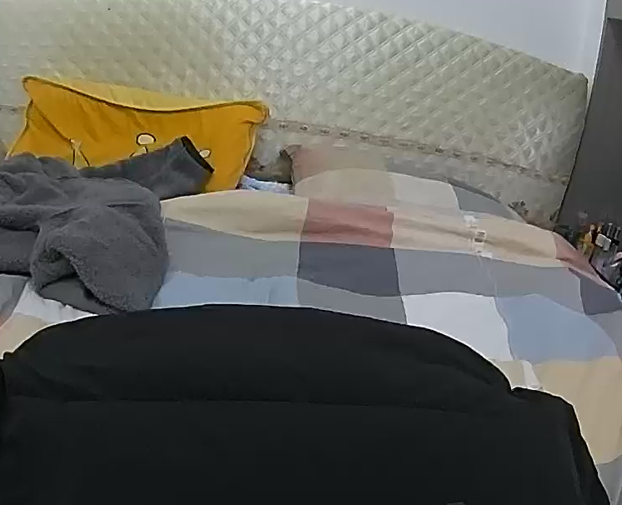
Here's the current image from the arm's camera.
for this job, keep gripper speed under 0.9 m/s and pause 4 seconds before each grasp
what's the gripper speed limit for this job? the gripper speed has to stay under 0.9 m/s.
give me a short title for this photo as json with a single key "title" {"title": "clothes left on a bed"}
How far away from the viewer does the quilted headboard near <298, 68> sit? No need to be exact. Maybe 132 cm.
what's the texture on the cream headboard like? quilted diamond pattern
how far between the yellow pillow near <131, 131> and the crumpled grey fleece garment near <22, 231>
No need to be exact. Around 52 cm, point to point.
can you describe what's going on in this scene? it's a bed with a patchwork-style cover in grey, blue, beige and dusty red, set against a pale padded headboard. a fuzzy grey garment lies on the left near a bright yellow pillow, and something large and black fills the front of the view. some small items are clustered at the far right edge.
